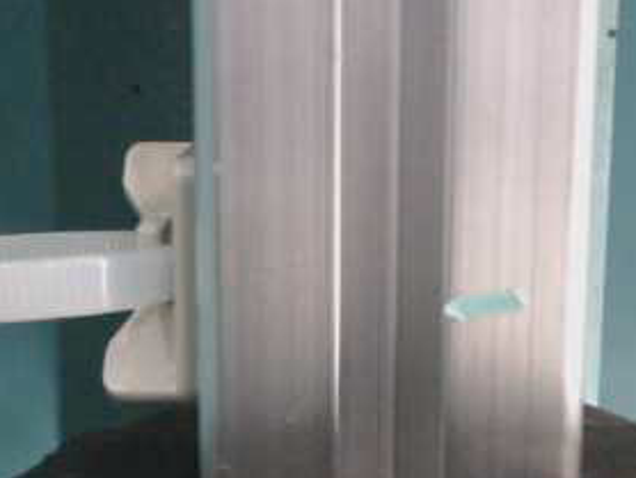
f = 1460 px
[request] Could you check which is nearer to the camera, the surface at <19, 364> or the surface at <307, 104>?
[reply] the surface at <307, 104>
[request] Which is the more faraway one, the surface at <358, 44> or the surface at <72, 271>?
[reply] the surface at <72, 271>
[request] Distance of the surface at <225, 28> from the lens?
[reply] approximately 11.2 centimeters
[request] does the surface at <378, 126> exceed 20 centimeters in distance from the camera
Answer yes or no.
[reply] no
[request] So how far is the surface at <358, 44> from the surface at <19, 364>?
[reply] approximately 8.0 centimeters
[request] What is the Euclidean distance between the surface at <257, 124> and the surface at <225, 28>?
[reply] approximately 0.8 centimeters
